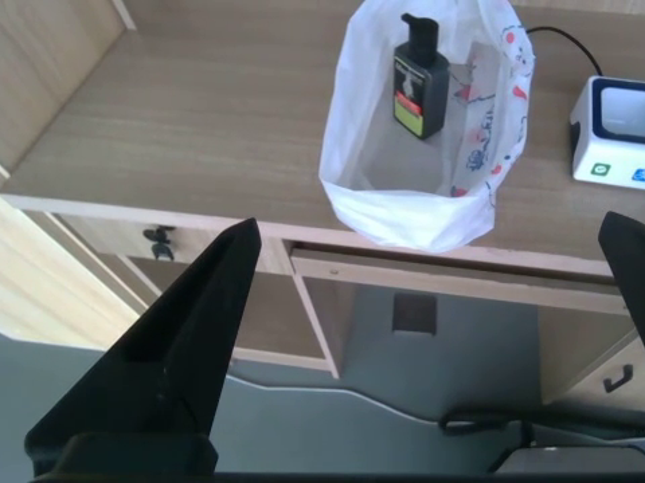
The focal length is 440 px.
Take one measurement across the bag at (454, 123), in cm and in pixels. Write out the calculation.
True size: about 18.4 cm
Endpoints: (330, 106), (526, 134)
Size in the image = sqrt((526 - 330)^2 + (134 - 106)^2) = 198 px
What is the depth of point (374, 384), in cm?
105.1
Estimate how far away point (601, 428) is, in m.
0.999
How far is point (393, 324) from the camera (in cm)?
111.8
